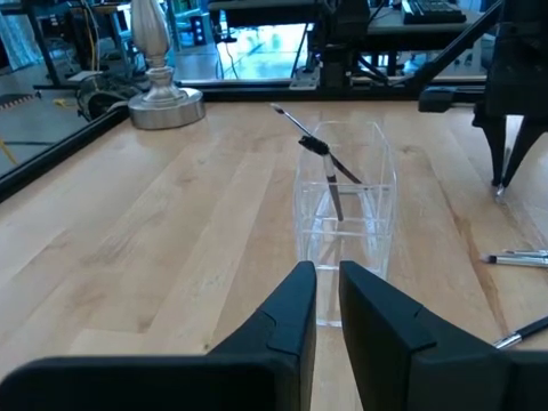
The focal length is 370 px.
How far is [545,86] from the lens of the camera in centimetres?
29.5

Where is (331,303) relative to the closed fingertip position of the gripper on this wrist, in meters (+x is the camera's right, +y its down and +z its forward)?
(0.028, 0.050, 0.153)

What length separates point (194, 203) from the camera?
39.6 centimetres

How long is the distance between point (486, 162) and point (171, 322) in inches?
15.35

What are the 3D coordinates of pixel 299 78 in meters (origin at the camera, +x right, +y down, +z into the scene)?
(0.051, -0.249, 0.723)

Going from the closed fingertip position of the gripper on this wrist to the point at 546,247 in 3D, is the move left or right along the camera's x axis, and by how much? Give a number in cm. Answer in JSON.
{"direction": "right", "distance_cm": 21.1}

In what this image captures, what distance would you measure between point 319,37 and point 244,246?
471 mm

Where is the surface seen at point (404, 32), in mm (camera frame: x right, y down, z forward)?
(345, -455, 960)

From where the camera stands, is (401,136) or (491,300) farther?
(401,136)

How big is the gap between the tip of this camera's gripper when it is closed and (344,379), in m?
0.132

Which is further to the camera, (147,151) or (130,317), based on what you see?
(147,151)

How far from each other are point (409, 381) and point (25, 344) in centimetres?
27.9

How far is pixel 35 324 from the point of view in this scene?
265 mm

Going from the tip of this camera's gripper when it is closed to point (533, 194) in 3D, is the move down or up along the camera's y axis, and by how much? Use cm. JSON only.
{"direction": "up", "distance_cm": 3.1}

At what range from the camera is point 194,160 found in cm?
48.9

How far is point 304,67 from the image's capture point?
75.0 centimetres

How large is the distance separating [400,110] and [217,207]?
1.256 ft

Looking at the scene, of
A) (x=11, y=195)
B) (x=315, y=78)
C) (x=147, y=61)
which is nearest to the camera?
(x=11, y=195)

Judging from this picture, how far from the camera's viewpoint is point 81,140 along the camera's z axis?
559mm

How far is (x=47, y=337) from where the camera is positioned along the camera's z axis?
255mm

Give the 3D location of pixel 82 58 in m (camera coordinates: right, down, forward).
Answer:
(-1.786, -1.374, 3.506)

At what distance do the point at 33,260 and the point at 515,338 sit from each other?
0.379 metres

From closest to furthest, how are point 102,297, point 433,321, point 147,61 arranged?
1. point 433,321
2. point 102,297
3. point 147,61

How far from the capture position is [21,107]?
354.7 centimetres

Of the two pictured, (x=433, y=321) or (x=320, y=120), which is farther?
(x=320, y=120)

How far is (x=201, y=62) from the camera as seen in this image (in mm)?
3366

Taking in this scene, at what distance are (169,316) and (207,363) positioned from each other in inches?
9.66
